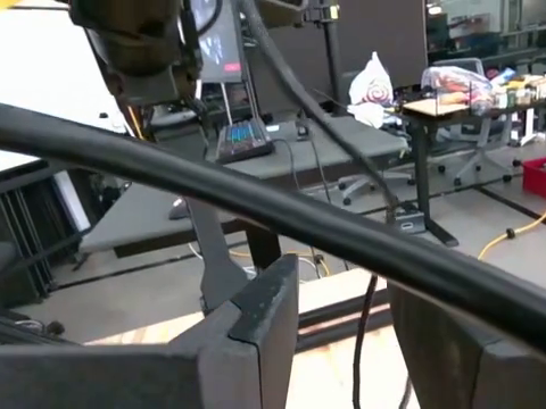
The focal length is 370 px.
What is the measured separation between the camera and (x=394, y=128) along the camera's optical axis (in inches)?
111.19

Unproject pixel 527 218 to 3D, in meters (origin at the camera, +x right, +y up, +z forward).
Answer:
(1.660, -0.093, 2.227)

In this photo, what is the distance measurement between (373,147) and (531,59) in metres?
3.646

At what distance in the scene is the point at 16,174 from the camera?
248.3cm

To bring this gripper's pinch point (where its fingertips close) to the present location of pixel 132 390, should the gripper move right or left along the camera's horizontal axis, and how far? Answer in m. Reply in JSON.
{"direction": "left", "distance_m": 0.036}

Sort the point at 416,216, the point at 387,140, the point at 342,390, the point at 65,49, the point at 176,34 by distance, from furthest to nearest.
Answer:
the point at 65,49 > the point at 416,216 > the point at 387,140 > the point at 342,390 > the point at 176,34

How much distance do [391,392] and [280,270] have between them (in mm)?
492

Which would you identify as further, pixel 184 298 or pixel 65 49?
pixel 65 49

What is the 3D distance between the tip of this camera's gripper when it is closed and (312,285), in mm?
658

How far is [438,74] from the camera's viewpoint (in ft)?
7.164

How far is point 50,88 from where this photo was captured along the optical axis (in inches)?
102.72

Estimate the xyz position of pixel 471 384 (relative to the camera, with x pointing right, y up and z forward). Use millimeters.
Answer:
(33, -30, 57)

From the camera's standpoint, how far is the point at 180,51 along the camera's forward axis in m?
0.262

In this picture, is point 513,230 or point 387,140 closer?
point 387,140

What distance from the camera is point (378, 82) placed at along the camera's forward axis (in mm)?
2855

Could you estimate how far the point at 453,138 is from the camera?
3100 millimetres

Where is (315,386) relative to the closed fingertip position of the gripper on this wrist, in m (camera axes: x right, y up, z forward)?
(0.040, -0.246, 0.420)

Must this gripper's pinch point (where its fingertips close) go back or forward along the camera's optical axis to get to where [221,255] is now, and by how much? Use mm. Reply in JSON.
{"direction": "forward", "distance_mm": 442}

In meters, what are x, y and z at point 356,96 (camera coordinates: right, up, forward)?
(0.663, 0.856, 2.843)

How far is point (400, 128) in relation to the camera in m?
2.828

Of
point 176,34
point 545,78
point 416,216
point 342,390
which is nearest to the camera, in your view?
point 176,34

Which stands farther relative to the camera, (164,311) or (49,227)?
(49,227)

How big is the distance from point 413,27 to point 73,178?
3.030 m

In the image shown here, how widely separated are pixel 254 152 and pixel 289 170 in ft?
0.518

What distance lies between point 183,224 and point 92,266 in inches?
95.15

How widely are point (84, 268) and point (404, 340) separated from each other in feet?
10.590

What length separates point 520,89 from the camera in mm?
1874
